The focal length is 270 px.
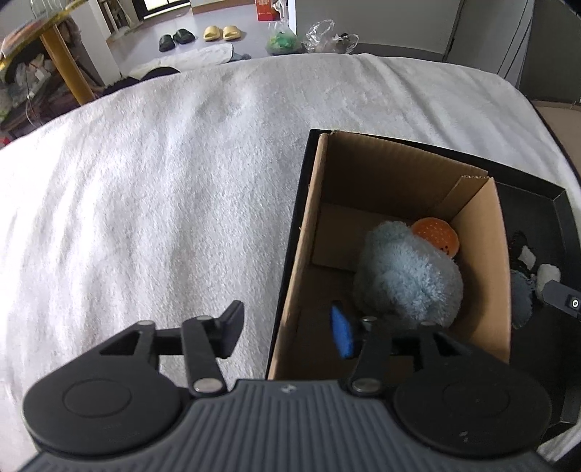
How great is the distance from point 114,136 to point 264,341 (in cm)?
39.5

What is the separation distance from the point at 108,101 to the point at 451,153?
22.68 inches

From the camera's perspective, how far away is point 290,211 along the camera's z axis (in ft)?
0.874

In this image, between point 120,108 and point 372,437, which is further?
point 120,108

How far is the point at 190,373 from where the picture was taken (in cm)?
6.4

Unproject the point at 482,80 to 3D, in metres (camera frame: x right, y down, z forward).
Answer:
(0.392, -0.323, 0.362)

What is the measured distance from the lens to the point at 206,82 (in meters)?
0.380

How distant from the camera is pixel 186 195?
284mm

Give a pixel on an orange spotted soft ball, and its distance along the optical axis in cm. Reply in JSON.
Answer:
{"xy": [436, 234], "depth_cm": 20.3}

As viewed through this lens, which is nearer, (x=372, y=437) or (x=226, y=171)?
(x=372, y=437)

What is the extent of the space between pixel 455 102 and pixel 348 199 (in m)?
0.304

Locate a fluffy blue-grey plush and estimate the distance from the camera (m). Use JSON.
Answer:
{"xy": [407, 276], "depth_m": 0.151}

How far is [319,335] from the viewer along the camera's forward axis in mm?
205

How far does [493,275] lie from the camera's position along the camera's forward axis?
0.146 m

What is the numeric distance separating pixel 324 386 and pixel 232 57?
1.475 metres

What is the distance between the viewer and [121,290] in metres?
0.239

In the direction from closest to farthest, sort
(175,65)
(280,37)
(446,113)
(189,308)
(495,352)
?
(495,352) < (189,308) < (446,113) < (280,37) < (175,65)

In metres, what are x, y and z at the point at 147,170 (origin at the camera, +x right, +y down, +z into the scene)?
(-0.183, -0.093, 0.311)

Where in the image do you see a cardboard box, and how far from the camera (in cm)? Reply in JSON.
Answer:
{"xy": [399, 189], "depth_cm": 21.3}

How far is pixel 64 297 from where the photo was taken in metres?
0.241
